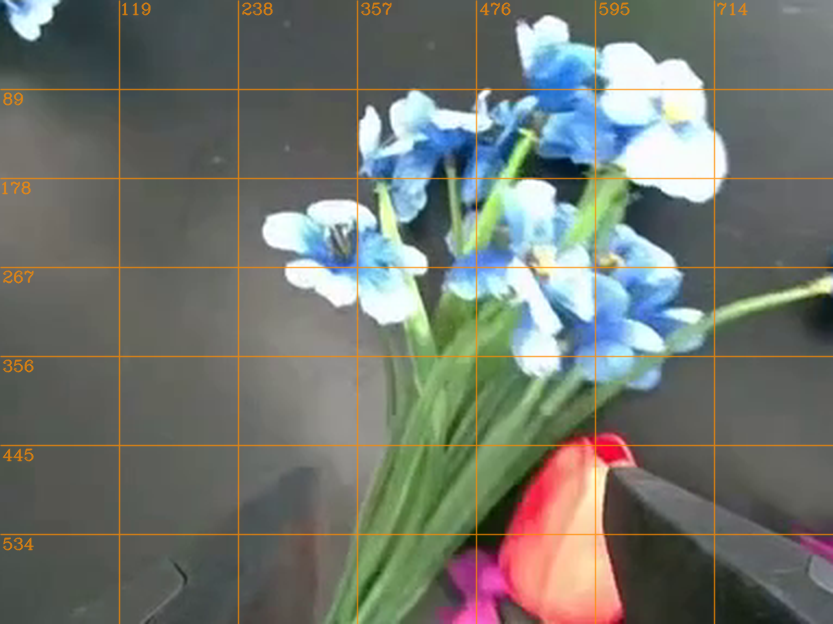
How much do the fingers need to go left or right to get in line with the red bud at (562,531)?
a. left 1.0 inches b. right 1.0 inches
b
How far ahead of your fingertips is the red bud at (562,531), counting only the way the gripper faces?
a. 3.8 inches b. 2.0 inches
b
